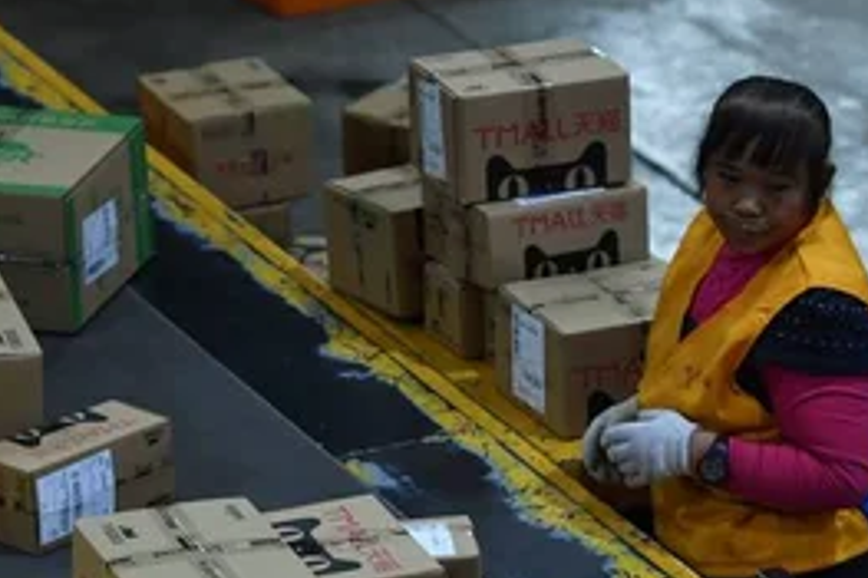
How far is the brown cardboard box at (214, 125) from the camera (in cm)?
1157.7
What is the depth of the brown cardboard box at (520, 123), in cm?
965.8
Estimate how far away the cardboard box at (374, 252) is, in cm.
1023.9
